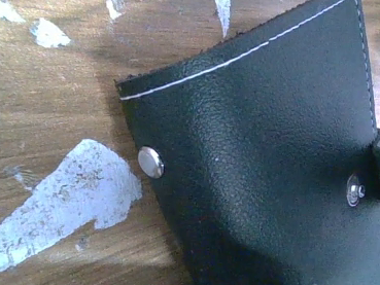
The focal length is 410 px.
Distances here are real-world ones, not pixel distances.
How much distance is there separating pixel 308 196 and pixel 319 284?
2.5 centimetres

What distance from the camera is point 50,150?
7.7cm

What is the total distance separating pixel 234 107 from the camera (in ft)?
0.263

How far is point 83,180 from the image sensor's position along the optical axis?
8.1cm

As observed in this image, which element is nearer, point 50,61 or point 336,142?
point 50,61

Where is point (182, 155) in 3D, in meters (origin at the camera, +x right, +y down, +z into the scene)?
(-0.001, 0.003, 0.078)

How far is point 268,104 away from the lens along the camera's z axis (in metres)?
0.086

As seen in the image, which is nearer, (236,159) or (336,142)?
(236,159)

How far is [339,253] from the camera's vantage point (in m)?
0.106

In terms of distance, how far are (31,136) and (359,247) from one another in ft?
0.303

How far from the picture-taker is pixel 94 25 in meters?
0.082

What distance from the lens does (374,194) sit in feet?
0.383

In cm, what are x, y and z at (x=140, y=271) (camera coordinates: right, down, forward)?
(-1.1, 2.9, 8.9)

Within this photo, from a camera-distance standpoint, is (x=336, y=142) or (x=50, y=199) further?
(x=336, y=142)

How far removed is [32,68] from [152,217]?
39 mm

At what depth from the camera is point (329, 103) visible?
100mm
